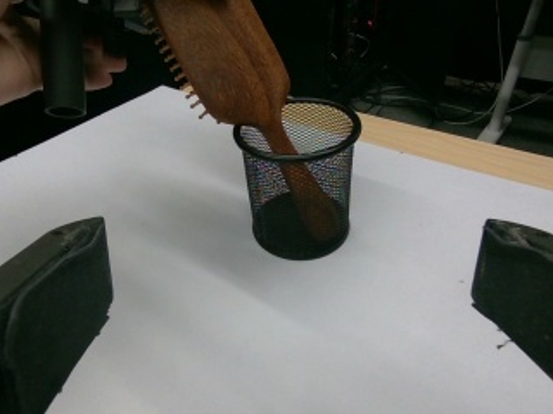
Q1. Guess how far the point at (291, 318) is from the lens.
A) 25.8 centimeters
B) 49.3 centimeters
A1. A) 25.8 centimeters

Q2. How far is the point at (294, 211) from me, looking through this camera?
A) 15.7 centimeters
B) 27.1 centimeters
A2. B) 27.1 centimeters

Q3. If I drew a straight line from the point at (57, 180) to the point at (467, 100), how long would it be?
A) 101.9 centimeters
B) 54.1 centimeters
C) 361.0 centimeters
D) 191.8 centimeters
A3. D) 191.8 centimeters

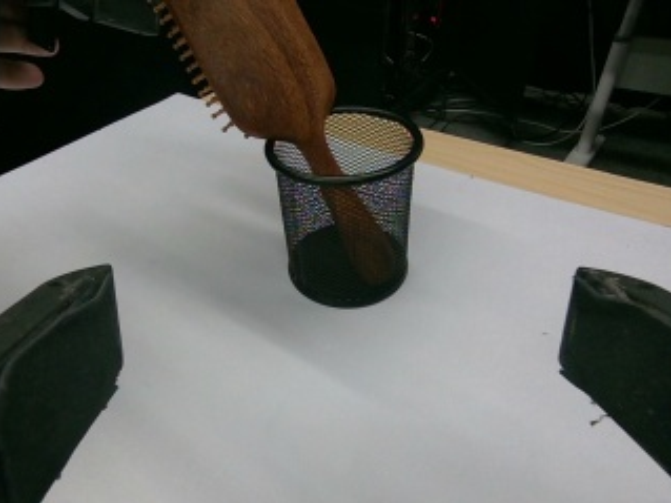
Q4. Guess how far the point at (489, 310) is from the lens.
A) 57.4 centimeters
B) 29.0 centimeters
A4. B) 29.0 centimeters

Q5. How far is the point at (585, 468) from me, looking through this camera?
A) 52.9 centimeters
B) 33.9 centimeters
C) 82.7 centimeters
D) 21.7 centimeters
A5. D) 21.7 centimeters

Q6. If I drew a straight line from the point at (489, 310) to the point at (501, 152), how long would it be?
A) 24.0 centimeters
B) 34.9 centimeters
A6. A) 24.0 centimeters

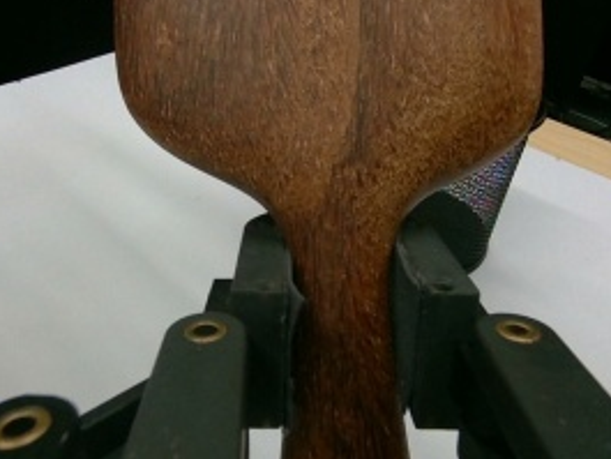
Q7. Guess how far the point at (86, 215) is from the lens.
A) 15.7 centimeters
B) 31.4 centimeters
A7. B) 31.4 centimeters

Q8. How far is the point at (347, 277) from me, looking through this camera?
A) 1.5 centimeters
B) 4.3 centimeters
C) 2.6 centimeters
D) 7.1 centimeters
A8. D) 7.1 centimeters

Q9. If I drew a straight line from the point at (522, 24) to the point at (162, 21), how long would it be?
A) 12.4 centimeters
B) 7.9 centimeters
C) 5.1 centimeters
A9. C) 5.1 centimeters

